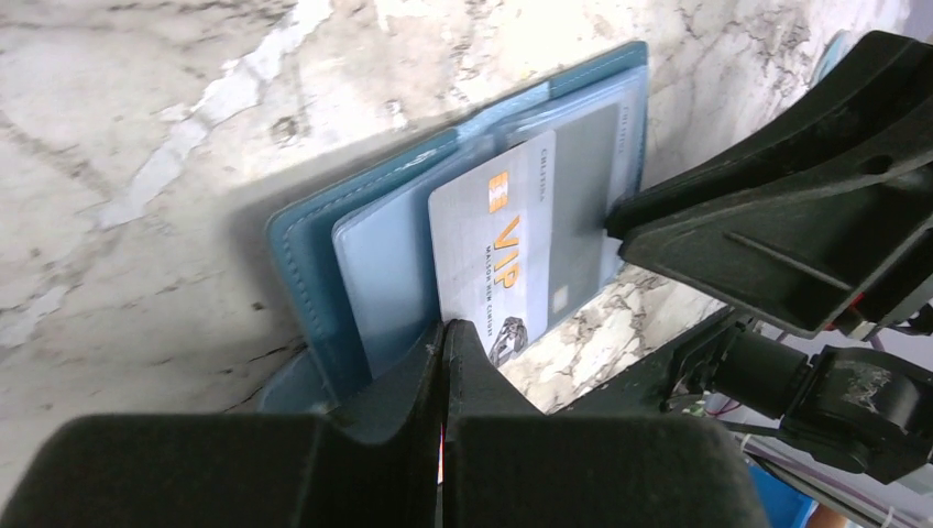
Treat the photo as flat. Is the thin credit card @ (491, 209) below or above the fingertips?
Above.
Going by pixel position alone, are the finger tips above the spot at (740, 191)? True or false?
False.
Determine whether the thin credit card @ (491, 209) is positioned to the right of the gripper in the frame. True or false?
True.
